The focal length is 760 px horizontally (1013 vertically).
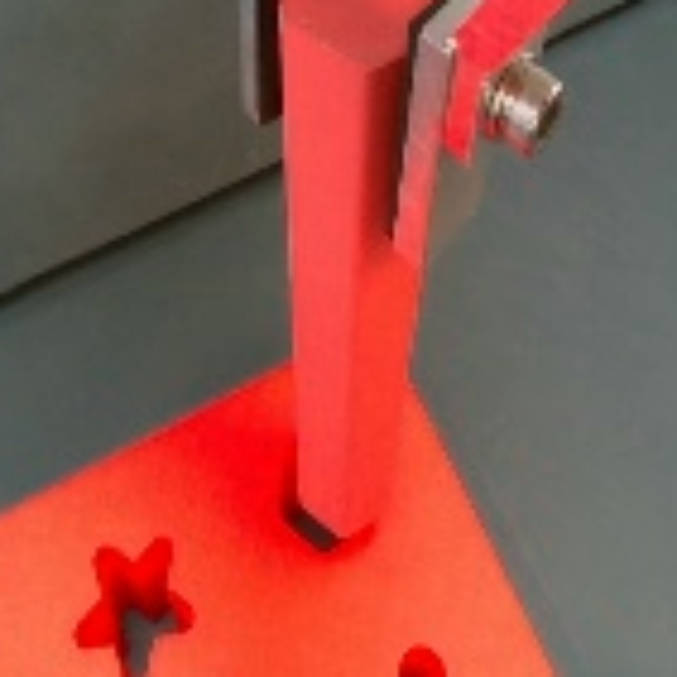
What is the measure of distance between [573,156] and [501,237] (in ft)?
0.21

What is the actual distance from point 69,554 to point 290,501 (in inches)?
2.96

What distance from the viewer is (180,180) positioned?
1.209 feet

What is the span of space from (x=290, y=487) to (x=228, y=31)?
0.613ft

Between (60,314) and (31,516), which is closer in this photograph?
(31,516)

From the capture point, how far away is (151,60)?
1.157 feet

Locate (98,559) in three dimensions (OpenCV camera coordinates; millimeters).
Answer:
(-81, 56, 251)

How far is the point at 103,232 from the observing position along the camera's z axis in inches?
14.10

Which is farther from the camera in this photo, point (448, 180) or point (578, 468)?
point (578, 468)

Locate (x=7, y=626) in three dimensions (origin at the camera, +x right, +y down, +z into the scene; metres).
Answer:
(-0.106, 0.069, 0.238)

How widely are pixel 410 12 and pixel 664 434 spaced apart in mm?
262

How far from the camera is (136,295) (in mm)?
354

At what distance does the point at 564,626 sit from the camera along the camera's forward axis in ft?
0.98

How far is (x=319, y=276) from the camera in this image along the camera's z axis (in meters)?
0.16

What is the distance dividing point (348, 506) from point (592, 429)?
0.16 meters

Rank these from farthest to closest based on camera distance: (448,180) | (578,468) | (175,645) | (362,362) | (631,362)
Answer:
(631,362), (578,468), (175,645), (362,362), (448,180)

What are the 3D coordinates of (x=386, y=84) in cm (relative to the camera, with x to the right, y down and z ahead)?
(0.8, -3.1, 12.2)

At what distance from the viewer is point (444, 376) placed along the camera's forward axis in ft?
1.13

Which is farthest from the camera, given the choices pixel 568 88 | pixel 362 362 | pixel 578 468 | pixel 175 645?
pixel 568 88

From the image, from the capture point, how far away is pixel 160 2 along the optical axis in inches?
13.78

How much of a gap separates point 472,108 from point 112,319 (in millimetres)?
268

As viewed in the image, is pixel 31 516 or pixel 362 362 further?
pixel 31 516

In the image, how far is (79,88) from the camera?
0.34 metres
